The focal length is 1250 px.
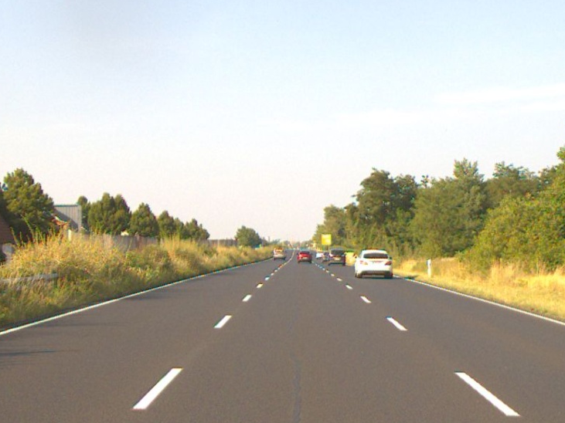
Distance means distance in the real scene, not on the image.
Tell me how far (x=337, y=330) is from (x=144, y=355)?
6.11 m

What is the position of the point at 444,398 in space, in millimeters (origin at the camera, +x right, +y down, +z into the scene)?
(1616, 1783, 12389)

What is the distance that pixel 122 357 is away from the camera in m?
17.0

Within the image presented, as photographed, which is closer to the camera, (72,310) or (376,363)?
(376,363)

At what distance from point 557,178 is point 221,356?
6505 cm

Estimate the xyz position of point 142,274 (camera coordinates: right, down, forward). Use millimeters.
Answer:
(-5042, 2176, 45161)

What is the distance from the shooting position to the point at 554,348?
18.9m

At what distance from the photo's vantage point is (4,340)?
19649 millimetres

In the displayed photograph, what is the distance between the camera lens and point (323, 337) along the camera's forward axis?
20.6 meters

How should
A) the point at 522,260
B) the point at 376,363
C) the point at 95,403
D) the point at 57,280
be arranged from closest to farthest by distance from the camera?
the point at 95,403
the point at 376,363
the point at 57,280
the point at 522,260

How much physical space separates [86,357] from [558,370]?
6275 millimetres

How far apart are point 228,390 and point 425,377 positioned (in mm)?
2695

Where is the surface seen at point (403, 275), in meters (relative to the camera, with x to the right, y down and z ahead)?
(6.55, 3.34, 67.59)

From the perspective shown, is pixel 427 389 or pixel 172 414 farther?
pixel 427 389

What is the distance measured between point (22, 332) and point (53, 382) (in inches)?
316

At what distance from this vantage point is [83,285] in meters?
35.4

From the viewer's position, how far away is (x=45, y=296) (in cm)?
3008

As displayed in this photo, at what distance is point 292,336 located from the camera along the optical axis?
68.8ft

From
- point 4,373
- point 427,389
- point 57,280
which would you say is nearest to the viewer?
point 427,389

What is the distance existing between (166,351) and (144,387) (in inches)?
171

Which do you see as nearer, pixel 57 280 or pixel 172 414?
pixel 172 414

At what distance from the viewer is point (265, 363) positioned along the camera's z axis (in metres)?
16.1

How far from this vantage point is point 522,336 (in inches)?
857
